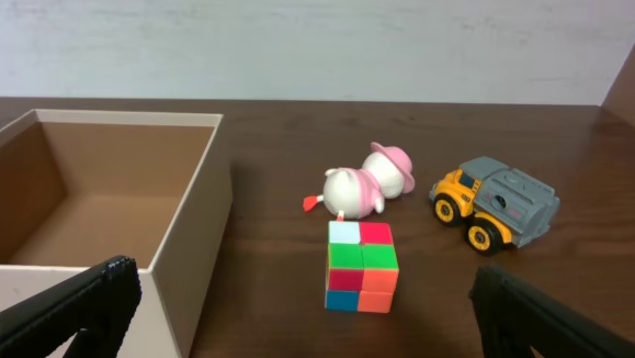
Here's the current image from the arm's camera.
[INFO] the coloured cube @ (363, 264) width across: 2 in
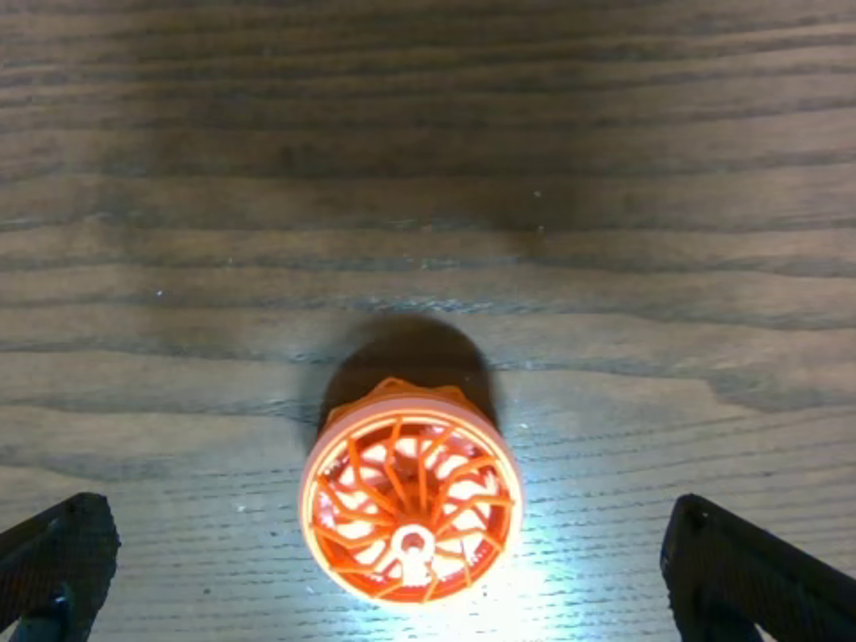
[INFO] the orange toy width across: 2 in
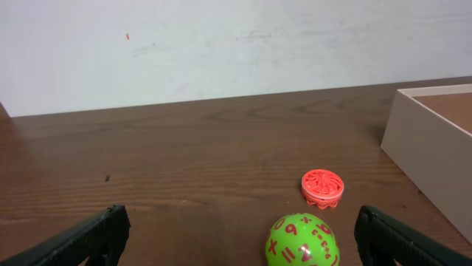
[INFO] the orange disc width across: 2 in
